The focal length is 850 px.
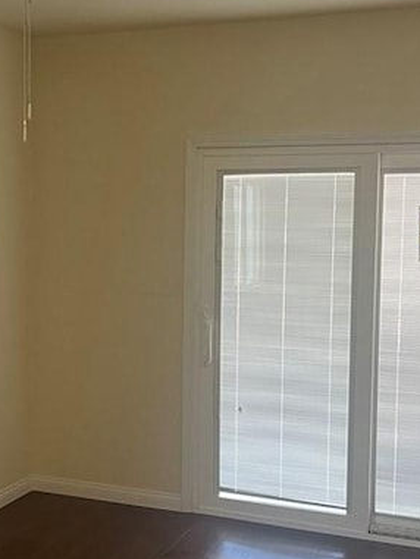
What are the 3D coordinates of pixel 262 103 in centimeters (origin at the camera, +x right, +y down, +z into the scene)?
(26, -92, 451)

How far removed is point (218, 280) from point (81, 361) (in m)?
0.96

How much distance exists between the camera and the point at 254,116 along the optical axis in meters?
4.52

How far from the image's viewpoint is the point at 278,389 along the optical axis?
15.1 ft

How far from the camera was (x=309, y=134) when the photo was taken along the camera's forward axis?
175 inches

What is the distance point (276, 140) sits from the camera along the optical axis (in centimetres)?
449

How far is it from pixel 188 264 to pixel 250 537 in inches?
57.7

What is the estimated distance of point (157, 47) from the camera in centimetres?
465

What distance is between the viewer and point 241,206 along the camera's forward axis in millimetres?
4612

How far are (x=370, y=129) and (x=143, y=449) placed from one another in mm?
2128

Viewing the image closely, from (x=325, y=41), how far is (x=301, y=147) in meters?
0.53

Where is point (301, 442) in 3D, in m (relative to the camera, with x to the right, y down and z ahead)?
(0.48, 0.86, 4.57)

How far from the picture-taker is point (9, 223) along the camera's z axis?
15.6 feet

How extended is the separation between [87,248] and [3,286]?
52cm

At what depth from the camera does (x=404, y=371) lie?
4.40m

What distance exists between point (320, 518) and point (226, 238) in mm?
1553

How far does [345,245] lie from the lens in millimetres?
4432

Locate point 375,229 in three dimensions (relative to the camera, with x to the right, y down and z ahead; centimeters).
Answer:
(82, -25, 438)
